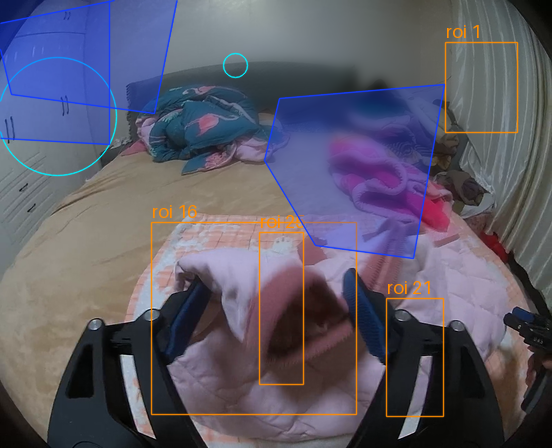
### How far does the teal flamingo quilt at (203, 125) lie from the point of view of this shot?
~923 mm

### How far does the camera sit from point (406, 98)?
~1377 mm

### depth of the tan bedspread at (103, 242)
~503 mm

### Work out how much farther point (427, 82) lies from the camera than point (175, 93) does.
~345 mm

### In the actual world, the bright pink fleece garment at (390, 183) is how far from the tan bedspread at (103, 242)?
~939 mm

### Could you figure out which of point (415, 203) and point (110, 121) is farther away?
point (110, 121)

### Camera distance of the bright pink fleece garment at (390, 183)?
~617 mm

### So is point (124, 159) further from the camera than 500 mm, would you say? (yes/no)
yes

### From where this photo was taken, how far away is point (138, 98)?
~1439 mm

